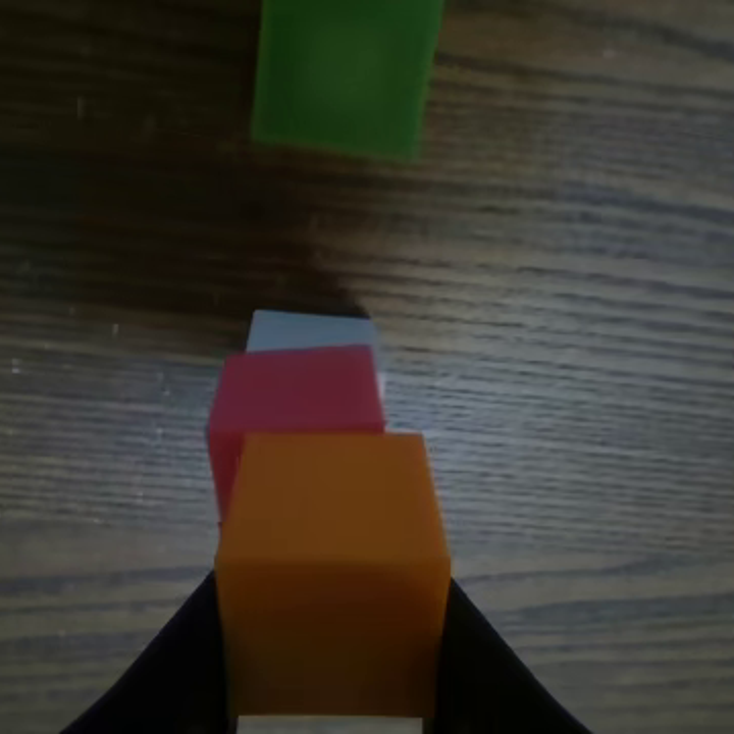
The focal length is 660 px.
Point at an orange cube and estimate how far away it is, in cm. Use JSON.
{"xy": [335, 541], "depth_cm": 8.0}
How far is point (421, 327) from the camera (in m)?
0.144
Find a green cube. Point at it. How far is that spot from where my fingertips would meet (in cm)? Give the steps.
Where the fingertips would meet: pixel (323, 613), depth ≈ 9.6 cm
Green cube: pixel (341, 74), depth ≈ 9.7 cm
Ahead = object depth − fingertip depth = 9.7 − 9.6 = 0.1 cm
Right of the fingertips ≈ 0.3 cm
Down from the fingertips ≈ -7.9 cm
Total distance = √(ahead² + right² + down²) = √(0.1² + 0.3² + (-7.9)²) = 7.9 cm
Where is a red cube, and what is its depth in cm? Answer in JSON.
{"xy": [294, 398], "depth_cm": 11.1}
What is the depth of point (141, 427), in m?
0.153
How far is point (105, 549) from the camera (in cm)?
16.8
